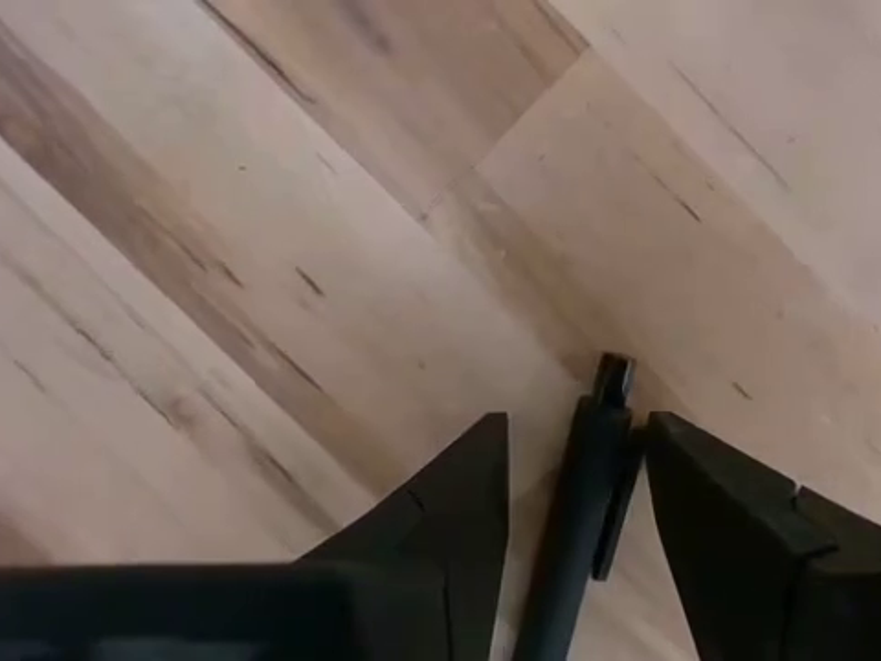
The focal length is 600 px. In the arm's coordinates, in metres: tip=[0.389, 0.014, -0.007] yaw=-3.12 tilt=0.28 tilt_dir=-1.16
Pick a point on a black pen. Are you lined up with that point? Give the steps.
Black pen: pixel (575, 524)
Going straight down, the gripper lands at: (589, 433)
Error right in the image: about -0.002 m
Error up in the image: about -0.016 m
Image right, in the arm's axes = (cos(yaw), sin(yaw)) = (cos(-3.12), sin(-3.12)) = (-1.000, -0.022)
Image up, in the arm's axes = (-sin(yaw), cos(yaw)) = (0.022, -1.000)
Move = error right * image right + error up * image up = -0.002 * (-1.000, -0.022) + (-0.016) * (0.022, -1.000) = (0.002, 0.016) m
New position = tip + move = (0.389, 0.014) + (0.002, 0.016) = (0.391, 0.030) m
Distance to move = sqrt(0.002^2 + 0.016^2) = 0.016 m
Lined up (within 0.02 m)? 0.016 < 0.02, so yes
